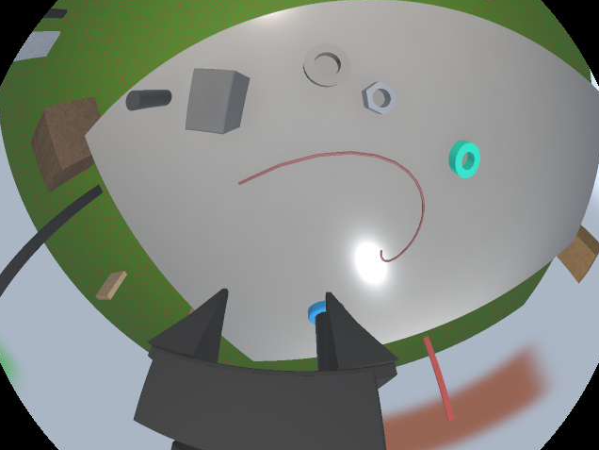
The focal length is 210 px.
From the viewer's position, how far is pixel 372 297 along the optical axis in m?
0.44

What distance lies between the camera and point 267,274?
393 mm

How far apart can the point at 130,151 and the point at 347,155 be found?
35.4 cm

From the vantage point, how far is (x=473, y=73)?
0.18 metres

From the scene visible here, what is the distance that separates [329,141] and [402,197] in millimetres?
151

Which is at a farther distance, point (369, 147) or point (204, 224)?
point (204, 224)

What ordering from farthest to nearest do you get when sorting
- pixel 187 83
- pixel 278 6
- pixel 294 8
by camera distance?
pixel 278 6
pixel 187 83
pixel 294 8

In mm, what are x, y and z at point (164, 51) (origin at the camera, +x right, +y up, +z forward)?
(-734, 940, 651)

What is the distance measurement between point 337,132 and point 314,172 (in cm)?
6.5

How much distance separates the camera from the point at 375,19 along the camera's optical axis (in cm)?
15.7

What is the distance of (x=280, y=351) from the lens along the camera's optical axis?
61.3 cm

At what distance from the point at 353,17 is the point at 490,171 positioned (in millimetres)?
357

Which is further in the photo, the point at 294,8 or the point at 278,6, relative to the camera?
the point at 278,6

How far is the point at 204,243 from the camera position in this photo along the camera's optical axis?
0.35 m

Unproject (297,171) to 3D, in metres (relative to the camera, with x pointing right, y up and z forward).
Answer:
(-0.003, 0.075, 0.282)

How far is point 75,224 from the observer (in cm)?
124.7

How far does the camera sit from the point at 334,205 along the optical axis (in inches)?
12.26
